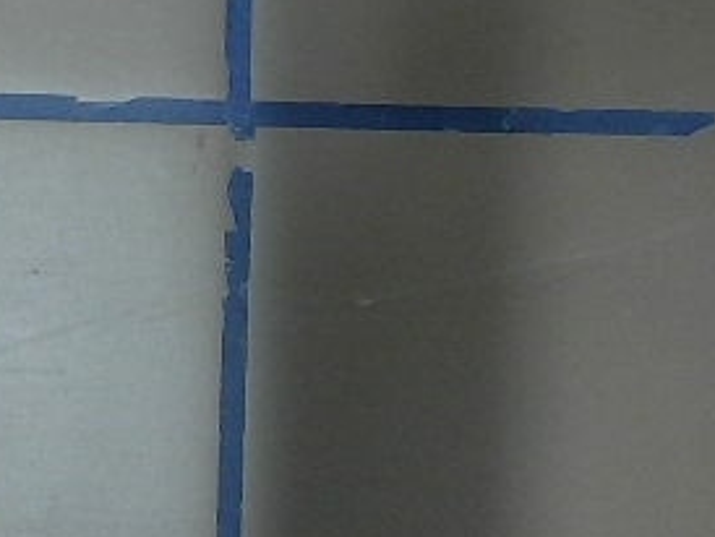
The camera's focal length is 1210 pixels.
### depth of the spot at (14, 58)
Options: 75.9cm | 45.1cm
45.1cm

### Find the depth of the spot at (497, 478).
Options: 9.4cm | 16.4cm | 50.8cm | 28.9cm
50.8cm

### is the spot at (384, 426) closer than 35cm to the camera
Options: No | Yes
No

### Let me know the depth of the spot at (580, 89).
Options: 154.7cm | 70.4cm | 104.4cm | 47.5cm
47.5cm

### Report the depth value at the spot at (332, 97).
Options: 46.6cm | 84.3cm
46.6cm

